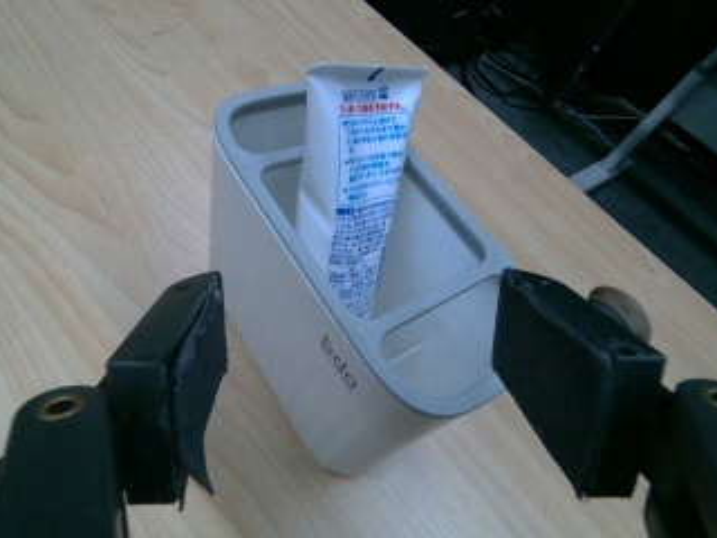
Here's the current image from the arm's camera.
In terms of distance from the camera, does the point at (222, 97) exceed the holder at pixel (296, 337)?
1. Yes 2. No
1. Yes
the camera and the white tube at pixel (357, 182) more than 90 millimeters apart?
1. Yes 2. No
1. Yes
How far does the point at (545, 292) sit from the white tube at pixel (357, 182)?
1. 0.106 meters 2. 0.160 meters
1. 0.106 meters
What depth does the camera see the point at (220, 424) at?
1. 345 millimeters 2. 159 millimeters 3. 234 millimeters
3. 234 millimeters
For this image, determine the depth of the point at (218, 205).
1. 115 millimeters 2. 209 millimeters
2. 209 millimeters
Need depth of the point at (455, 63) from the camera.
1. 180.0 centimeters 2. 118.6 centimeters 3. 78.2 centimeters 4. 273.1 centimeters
1. 180.0 centimeters
